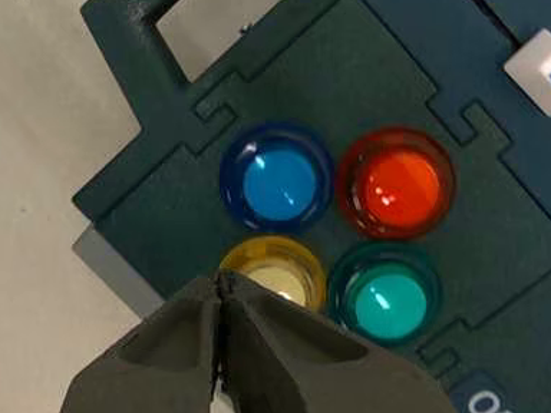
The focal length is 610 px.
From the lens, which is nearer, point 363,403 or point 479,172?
point 363,403

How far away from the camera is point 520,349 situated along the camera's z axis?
201 mm

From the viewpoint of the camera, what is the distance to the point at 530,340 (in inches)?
7.90

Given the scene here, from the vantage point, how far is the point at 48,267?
0.273 metres

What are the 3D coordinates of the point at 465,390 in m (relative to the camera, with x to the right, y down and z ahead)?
(0.058, 0.057, 0.204)

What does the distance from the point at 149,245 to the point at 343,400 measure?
0.378 ft

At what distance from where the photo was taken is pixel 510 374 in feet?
0.667

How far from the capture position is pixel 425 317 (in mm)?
188

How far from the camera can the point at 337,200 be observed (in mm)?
185

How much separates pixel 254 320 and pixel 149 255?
0.283 feet

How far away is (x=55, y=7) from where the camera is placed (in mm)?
246

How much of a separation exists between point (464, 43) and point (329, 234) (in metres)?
0.066

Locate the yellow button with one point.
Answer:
(273, 274)

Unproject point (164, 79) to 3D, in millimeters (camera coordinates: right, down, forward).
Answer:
(-32, -37, 173)

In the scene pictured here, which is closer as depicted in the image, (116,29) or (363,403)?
(363,403)

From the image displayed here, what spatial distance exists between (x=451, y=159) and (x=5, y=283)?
204 millimetres

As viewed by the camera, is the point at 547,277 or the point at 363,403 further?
the point at 547,277

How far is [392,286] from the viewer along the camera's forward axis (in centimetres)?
18.4
